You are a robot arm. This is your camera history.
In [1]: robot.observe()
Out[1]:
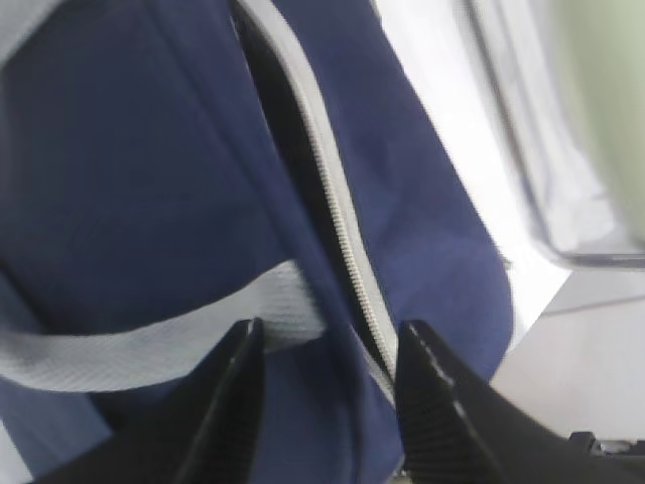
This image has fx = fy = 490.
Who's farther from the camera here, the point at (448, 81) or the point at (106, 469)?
point at (448, 81)
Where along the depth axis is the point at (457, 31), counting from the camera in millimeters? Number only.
497
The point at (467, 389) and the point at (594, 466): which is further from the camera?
point at (467, 389)
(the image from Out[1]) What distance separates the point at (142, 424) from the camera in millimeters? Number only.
74
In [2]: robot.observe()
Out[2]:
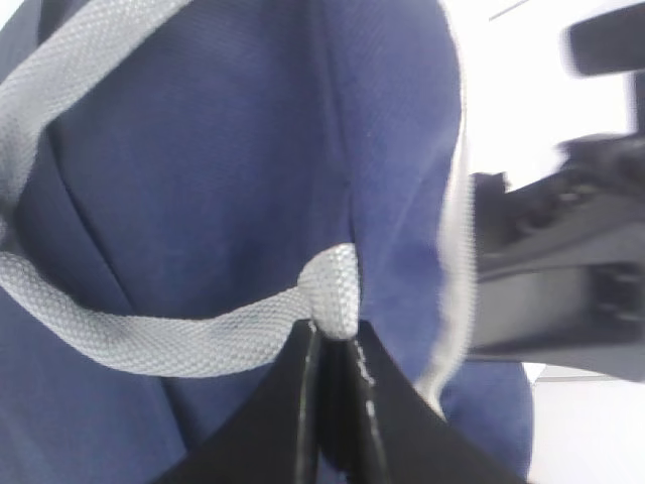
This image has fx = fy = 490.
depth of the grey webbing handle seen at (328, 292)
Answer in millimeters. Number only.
106
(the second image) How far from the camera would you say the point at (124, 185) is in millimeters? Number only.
138
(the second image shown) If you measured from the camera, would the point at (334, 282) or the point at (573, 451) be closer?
point at (334, 282)
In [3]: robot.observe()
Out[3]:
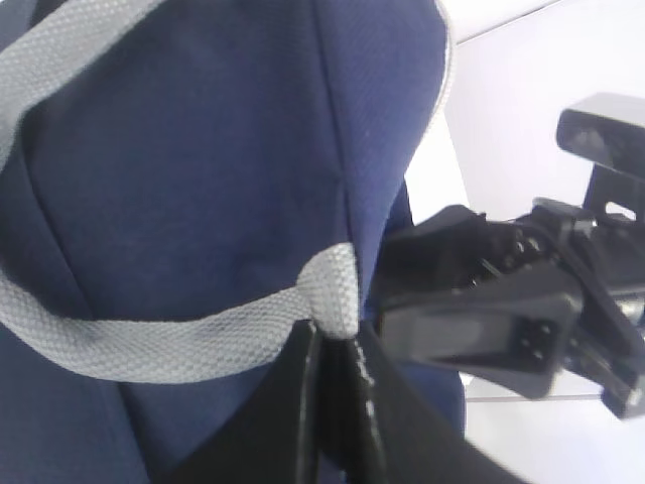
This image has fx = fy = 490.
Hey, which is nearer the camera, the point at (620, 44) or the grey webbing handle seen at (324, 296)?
grey webbing handle seen at (324, 296)
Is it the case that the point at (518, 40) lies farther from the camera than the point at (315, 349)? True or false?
True.
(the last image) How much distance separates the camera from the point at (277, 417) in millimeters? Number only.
76
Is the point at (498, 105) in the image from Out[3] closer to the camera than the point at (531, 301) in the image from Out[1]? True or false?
False.
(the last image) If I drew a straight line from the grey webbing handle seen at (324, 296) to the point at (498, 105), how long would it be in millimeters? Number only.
933
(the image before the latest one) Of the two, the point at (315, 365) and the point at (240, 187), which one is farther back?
point at (240, 187)
